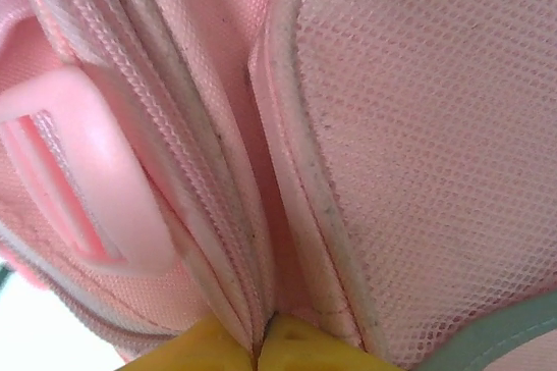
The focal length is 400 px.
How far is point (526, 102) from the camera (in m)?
0.077
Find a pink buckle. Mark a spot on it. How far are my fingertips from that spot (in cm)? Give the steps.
Where the fingertips would meet: pixel (256, 338), depth ≈ 9.3 cm
Pink buckle: pixel (75, 175), depth ≈ 6.3 cm
Forward = object depth - fingertip depth = 6.3 - 9.3 = -3.0 cm
Right of the fingertips ≈ -2.9 cm
Down from the fingertips ≈ -3.7 cm
Total distance = sqrt(forward^2 + right^2 + down^2) = sqrt((-3.0)^2 + (-2.9)^2 + (-3.7)^2) = 5.6 cm
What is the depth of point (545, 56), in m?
0.076
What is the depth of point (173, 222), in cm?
6.5
